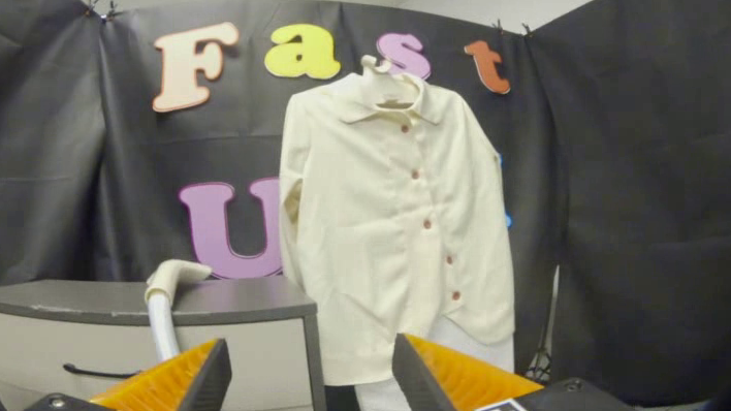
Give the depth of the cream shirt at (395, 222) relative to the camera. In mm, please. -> approx. 609 millimetres
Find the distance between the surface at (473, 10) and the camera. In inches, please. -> approx. 69.6 inches
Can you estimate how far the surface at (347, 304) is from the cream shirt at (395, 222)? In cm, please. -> approx. 18.6 centimetres
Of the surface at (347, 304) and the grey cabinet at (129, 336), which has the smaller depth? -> the grey cabinet at (129, 336)
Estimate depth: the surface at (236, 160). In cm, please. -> approx. 86.2 centimetres
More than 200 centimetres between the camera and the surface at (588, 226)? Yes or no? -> no
